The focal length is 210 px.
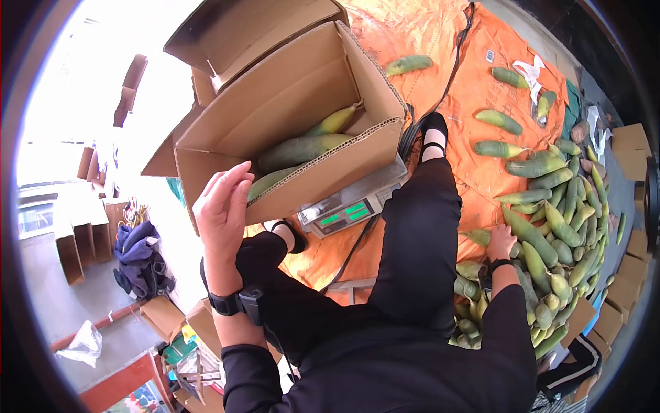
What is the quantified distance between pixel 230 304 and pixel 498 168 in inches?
33.35

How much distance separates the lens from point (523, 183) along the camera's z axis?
572 millimetres

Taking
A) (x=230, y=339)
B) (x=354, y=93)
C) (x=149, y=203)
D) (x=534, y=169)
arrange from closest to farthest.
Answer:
(x=230, y=339), (x=354, y=93), (x=534, y=169), (x=149, y=203)

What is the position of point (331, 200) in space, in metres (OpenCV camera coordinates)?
(-0.023, -0.016, 0.599)

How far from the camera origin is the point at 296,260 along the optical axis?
0.751m

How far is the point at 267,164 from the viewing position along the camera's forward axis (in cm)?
50.0

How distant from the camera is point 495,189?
0.602 m

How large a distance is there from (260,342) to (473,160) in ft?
2.511

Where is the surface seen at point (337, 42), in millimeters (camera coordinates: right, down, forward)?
(-5, -258, 259)

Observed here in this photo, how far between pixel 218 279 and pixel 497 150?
2.652 feet

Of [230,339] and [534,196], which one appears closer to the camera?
[230,339]

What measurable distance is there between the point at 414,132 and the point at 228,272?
0.632 m

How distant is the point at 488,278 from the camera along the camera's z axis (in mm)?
415

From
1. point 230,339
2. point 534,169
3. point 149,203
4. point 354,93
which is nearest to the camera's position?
point 230,339

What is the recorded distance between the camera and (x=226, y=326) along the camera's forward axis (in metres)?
0.248

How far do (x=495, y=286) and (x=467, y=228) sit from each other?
0.318m

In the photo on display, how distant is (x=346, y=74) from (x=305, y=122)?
15.7cm

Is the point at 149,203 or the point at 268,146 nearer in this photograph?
the point at 268,146

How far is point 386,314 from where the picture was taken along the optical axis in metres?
0.356

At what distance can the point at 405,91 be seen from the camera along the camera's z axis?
62.8 cm

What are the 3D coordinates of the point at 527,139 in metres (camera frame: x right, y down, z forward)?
(0.730, -0.261, 0.553)

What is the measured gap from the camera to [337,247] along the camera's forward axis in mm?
701
